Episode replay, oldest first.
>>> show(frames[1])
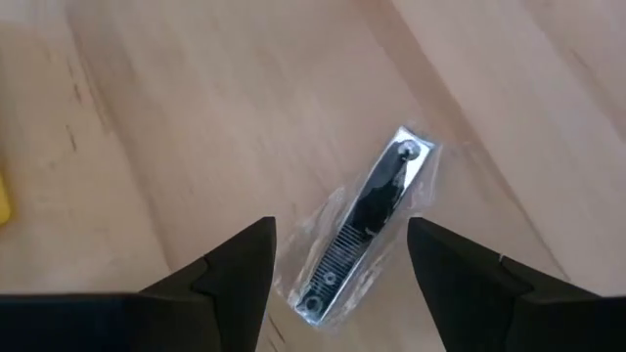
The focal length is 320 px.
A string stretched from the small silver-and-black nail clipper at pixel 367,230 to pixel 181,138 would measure 0.091 metres.
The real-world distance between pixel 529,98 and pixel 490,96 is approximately 0.015 metres.
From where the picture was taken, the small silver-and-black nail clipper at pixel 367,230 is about 0.119 metres away.
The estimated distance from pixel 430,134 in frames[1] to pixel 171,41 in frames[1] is 0.127 metres.
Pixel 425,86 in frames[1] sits 0.133 metres from the camera.
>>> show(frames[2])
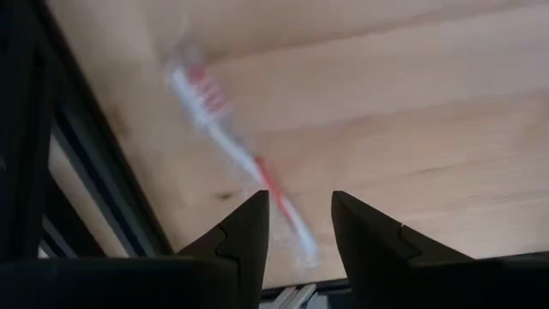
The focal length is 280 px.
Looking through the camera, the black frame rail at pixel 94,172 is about 0.171 metres away.
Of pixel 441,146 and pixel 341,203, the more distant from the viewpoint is pixel 441,146.
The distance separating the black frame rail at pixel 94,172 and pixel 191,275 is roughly 0.168 metres.
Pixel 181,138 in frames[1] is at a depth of 0.141 metres.
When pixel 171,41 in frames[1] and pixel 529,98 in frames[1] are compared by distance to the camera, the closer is pixel 529,98 in frames[1].
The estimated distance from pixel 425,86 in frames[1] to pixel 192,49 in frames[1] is 0.108 metres.
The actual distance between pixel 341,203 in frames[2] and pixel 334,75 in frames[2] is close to 0.093 metres.
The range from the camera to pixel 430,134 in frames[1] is 0.130 metres.
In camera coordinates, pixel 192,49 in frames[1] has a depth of 0.148 metres.
